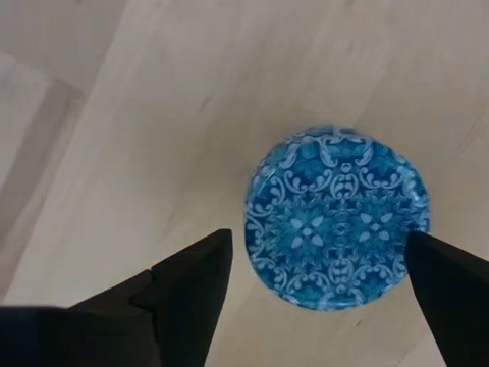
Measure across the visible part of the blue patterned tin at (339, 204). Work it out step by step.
Real span: about 6.1 cm
Edges: (288, 301), (375, 139)
Span in pixels = sqrt((375 - 288)^2 + (301 - 139)^2) = 184 px
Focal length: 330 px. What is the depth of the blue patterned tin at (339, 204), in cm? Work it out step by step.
Depth = focal length * real span / span in pixels = 330 * 6.1 / 184 = 10.9 cm
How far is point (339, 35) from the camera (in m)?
0.123
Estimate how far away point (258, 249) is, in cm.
10.8
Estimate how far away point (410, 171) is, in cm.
10.5
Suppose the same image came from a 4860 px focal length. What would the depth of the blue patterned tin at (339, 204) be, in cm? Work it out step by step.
Depth = focal length * real span / span in pixels = 4860 * 6.1 / 184 = 161.1 cm
